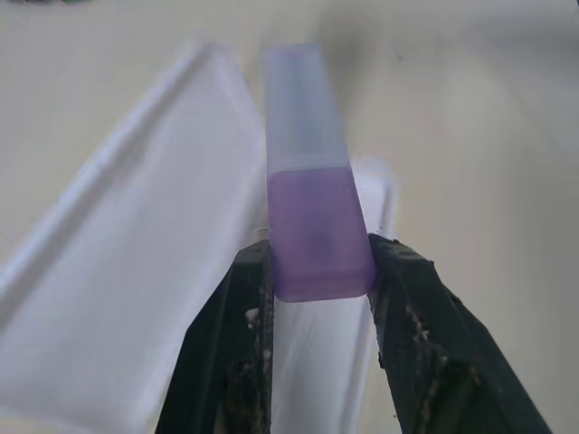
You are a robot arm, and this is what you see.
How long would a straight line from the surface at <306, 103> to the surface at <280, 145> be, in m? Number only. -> 0.024
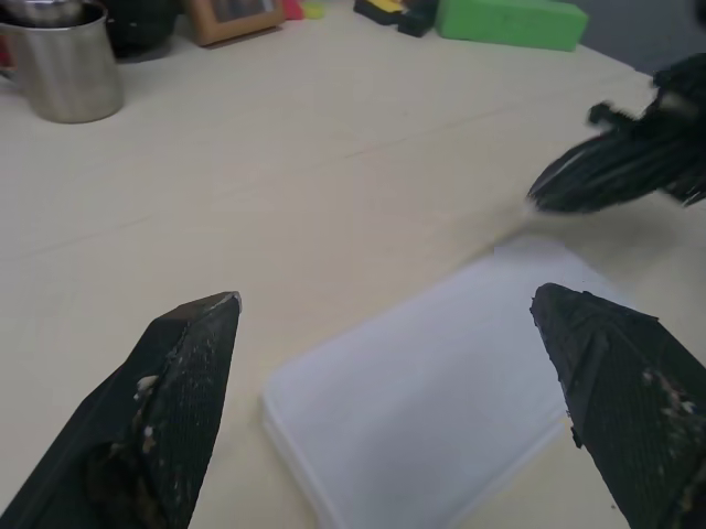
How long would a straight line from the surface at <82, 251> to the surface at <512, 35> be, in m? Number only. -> 0.608
